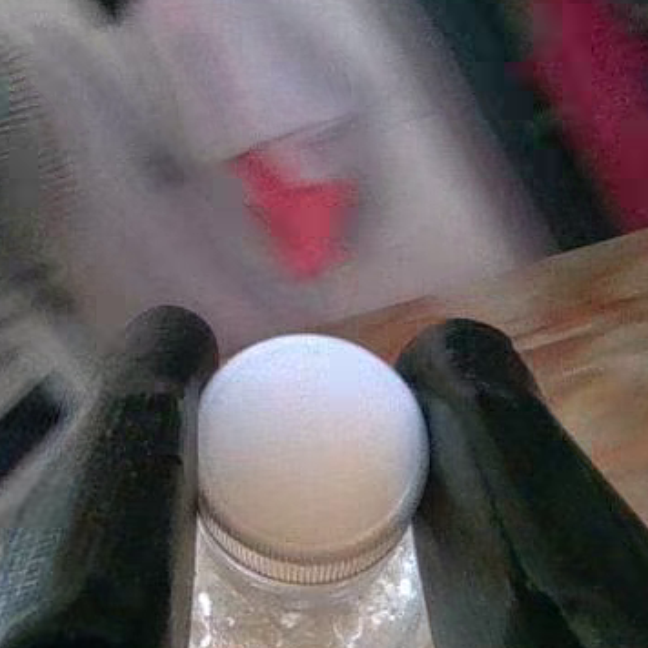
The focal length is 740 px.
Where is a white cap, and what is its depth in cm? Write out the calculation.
Location: (312, 441)
Edges: (313, 335), (313, 583)
Apparent size = 583 - 335 = 248 px
Real size: about 2.9 cm
Depth = focal length * real size / apparent size = 740 * 2.9 / 248 = 8.7 cm
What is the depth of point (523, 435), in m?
0.07
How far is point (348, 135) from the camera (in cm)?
81.3
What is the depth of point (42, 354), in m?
0.88
